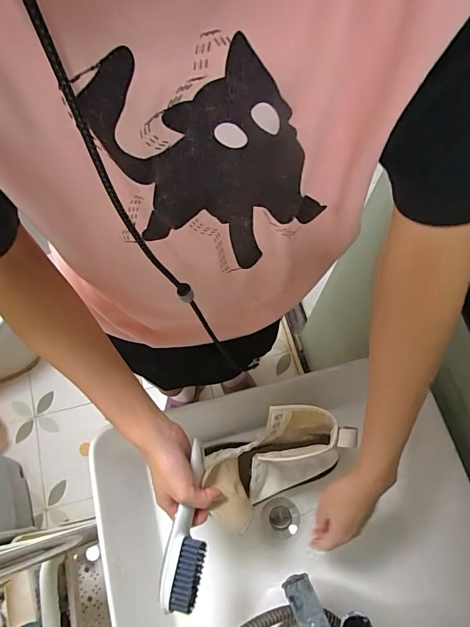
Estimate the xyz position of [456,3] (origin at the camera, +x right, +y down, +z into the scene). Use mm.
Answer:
(93, -128, 182)

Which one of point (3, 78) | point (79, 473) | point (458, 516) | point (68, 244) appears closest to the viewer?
point (3, 78)

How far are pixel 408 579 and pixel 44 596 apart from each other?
1.532 feet

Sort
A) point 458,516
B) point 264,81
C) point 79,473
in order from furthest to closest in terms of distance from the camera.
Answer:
point 79,473
point 458,516
point 264,81

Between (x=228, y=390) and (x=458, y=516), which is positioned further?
(x=228, y=390)

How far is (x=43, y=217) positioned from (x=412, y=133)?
9.83 inches

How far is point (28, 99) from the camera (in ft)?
0.738

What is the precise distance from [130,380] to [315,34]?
0.312m

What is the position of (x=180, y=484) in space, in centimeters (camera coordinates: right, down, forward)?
(-5.5, 17.0, 36.8)

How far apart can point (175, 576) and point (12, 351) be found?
3.021 feet

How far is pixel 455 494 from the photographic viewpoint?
498 mm

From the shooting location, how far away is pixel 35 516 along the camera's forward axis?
1.123 m

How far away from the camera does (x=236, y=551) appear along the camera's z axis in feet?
1.750

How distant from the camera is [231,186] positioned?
1.071ft

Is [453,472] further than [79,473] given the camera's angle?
No

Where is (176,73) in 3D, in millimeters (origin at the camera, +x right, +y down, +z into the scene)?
(-34, -134, 236)

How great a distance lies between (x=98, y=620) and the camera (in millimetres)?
632

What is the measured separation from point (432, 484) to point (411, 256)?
368mm

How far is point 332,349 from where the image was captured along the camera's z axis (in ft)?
3.401

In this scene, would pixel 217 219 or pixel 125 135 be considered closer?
pixel 125 135

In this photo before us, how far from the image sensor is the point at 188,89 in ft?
0.820

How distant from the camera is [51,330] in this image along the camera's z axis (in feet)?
1.178

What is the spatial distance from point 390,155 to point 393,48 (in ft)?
0.249
